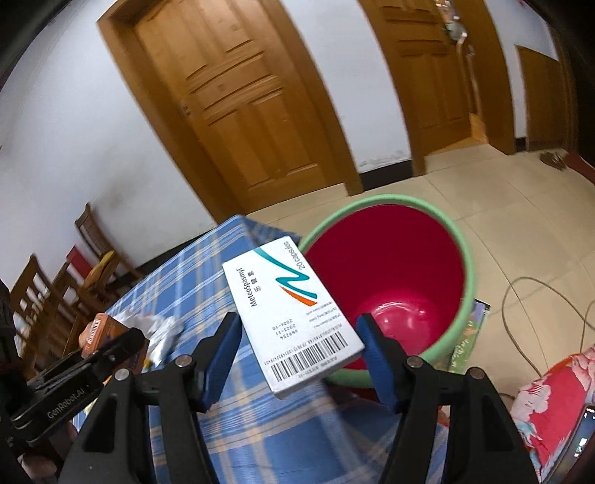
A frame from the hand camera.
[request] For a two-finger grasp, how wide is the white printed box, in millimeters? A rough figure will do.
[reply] 46 mm
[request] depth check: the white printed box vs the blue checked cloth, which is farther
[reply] The blue checked cloth
